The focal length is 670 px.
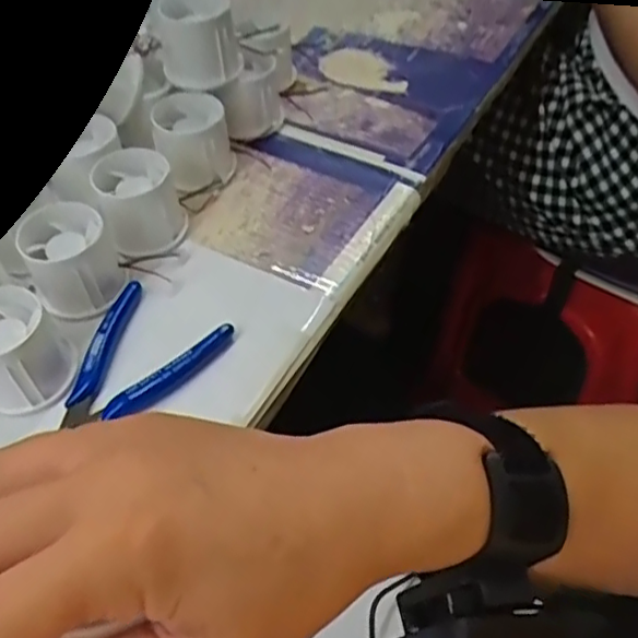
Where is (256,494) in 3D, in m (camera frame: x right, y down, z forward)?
(-0.017, 0.047, 0.177)

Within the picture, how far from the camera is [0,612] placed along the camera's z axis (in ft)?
0.489

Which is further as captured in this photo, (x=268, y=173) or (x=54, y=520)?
(x=268, y=173)

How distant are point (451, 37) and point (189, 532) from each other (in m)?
0.583

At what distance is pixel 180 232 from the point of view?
0.459 meters

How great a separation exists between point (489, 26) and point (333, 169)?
24.5 cm

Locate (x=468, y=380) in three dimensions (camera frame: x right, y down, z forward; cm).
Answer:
(23.7, 9.8, 106.2)

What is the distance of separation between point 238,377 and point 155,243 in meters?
0.119

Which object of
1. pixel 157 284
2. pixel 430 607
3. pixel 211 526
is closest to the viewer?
pixel 211 526

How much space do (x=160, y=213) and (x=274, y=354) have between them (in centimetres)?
12.4

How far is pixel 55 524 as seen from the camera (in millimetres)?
170

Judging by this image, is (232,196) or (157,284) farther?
(232,196)

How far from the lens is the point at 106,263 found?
16.45 inches

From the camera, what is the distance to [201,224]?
1.542ft

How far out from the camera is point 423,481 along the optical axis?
19.9 cm

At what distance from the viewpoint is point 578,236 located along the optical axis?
73.4cm

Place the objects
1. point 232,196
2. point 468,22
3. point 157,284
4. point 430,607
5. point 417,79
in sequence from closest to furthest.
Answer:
point 430,607, point 157,284, point 232,196, point 417,79, point 468,22

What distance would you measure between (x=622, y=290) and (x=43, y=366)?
2.068 ft

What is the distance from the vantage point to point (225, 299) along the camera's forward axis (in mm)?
421

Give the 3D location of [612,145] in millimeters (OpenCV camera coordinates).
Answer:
(300, -177, 683)

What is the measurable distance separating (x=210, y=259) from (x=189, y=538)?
0.300m

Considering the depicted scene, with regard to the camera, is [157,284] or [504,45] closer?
[157,284]

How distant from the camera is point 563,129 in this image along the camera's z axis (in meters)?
0.685
